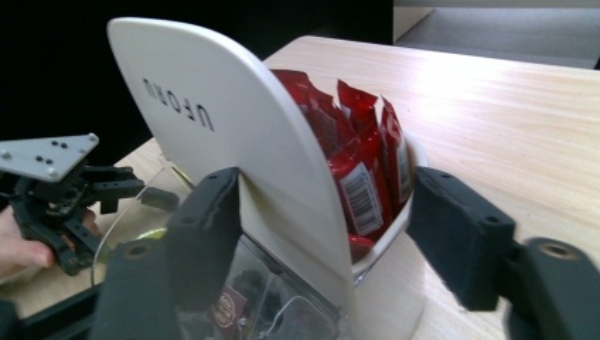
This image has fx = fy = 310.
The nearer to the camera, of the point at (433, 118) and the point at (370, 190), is the point at (370, 190).
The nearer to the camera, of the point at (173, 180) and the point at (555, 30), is the point at (173, 180).
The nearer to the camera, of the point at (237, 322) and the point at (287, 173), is the point at (287, 173).
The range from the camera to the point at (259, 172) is 9.4 centimeters.
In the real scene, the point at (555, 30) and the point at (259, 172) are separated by 172.3 centimeters, point to point.
